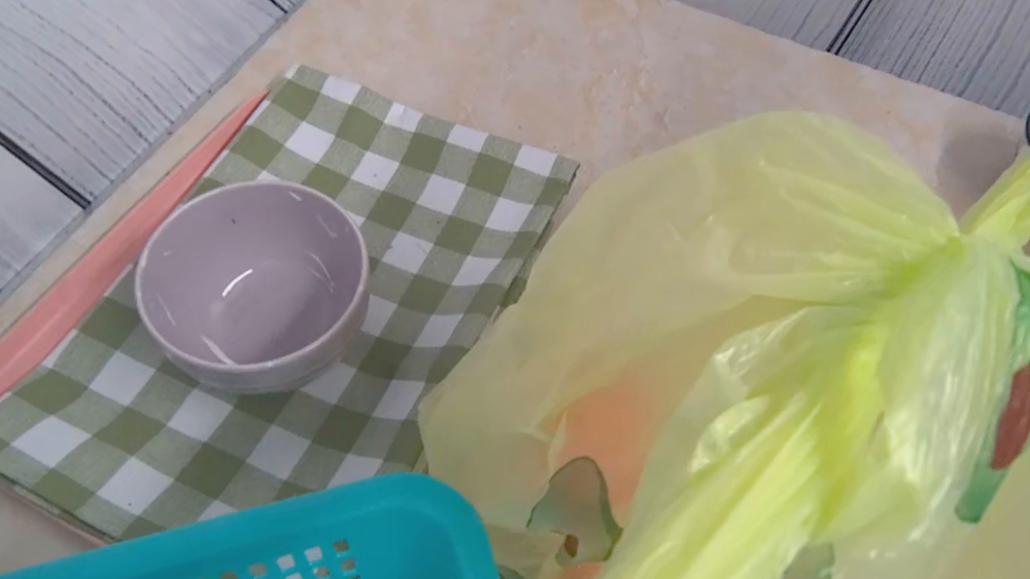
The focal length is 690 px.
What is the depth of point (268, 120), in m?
0.474
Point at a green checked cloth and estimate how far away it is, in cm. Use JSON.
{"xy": [137, 453], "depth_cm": 35.3}
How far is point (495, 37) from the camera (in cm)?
56.3
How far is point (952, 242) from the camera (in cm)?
13.9
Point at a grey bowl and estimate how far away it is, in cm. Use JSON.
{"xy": [253, 264], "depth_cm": 39.1}
